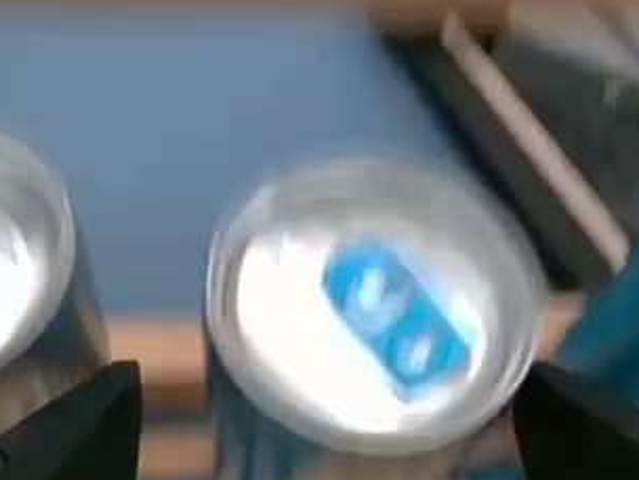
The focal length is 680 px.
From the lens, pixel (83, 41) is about 13.7in away.
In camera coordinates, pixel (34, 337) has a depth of 3.8in.
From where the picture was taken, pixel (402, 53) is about 14.4in away.
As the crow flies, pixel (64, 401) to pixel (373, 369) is 1.6in.
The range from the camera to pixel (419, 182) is 4.5in.
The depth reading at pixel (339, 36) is 14.8in.
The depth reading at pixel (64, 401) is 3.3in.
